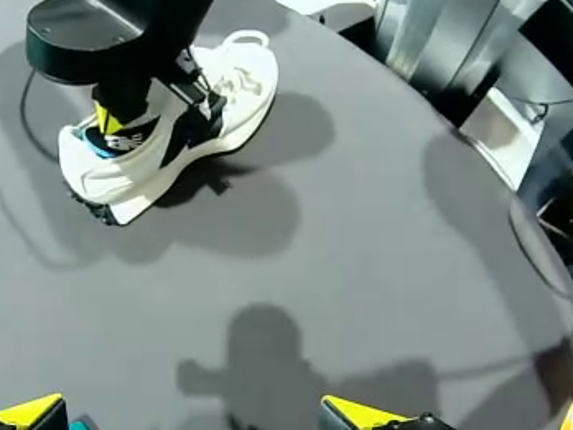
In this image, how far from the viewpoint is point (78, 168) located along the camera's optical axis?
0.270m

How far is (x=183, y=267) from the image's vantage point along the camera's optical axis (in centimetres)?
34.1

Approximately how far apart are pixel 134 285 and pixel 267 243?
146mm

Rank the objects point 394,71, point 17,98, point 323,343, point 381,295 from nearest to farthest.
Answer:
point 323,343
point 381,295
point 17,98
point 394,71

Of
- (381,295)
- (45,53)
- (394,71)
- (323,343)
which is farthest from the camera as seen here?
(394,71)

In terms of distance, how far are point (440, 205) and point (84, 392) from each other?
0.466 m

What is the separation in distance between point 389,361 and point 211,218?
244mm

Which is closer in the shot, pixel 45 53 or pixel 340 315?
pixel 45 53

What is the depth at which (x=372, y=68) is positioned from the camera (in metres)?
0.503

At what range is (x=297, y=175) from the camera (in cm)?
40.3

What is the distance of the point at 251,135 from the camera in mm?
415

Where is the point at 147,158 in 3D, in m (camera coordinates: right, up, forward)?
(-0.127, 0.056, 0.306)

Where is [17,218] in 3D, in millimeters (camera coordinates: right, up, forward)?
(-323, 10, 334)

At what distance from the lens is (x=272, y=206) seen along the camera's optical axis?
0.383 m

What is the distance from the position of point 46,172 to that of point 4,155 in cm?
9.4

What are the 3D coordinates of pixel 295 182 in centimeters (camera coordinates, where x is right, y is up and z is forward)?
(1.1, 3.8, 39.9)

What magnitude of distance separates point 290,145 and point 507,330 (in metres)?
0.363

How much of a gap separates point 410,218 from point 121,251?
1.094 ft

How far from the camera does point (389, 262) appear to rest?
37.7 cm

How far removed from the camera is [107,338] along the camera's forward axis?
299 millimetres

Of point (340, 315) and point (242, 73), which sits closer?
point (340, 315)

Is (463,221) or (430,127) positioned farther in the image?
(430,127)

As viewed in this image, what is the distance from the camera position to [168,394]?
0.944ft
